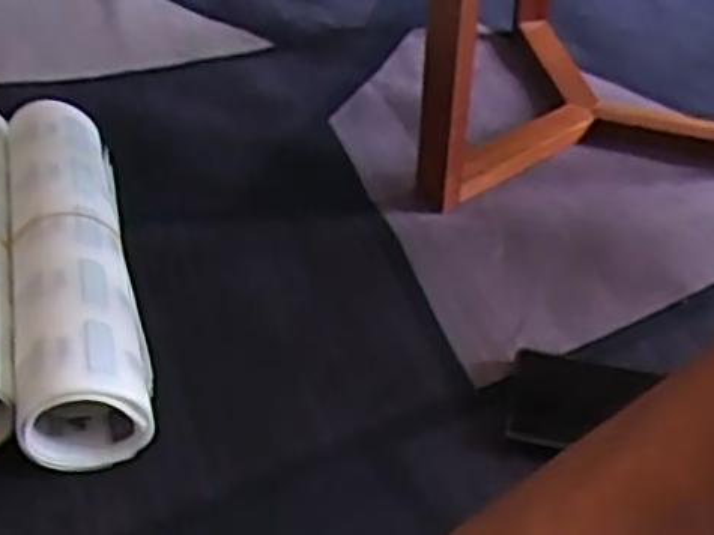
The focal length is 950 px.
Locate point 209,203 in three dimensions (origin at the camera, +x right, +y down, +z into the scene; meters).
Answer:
(-0.123, -0.053, 0.791)

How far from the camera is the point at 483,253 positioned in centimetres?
72.3

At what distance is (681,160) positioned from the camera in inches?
32.83

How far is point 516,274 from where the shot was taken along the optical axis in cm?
70.2

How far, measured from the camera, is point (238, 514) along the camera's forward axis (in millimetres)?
539

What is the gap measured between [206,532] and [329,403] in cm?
12.4

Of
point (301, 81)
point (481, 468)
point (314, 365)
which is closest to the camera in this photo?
point (481, 468)

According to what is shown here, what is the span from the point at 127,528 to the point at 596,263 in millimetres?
381

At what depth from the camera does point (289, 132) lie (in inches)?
36.68

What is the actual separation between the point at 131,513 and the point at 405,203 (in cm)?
36.1

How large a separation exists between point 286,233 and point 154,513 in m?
0.277

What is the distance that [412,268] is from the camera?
2.391ft

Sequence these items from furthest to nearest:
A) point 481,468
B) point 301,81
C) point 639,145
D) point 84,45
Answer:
point 84,45 > point 301,81 > point 639,145 > point 481,468

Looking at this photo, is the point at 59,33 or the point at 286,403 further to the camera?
the point at 59,33

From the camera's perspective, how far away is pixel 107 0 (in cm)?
124.4

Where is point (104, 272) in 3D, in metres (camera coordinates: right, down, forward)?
(-0.171, 0.004, 0.643)

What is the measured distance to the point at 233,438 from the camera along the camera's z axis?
1.913 feet

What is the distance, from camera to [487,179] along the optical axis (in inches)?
31.35

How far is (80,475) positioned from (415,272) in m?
0.288

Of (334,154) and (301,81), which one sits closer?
(334,154)

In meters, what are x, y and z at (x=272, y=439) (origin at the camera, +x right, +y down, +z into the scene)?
(-0.052, 0.106, 0.586)

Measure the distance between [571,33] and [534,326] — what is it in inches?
19.45

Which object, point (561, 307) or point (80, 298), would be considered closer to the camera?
point (80, 298)
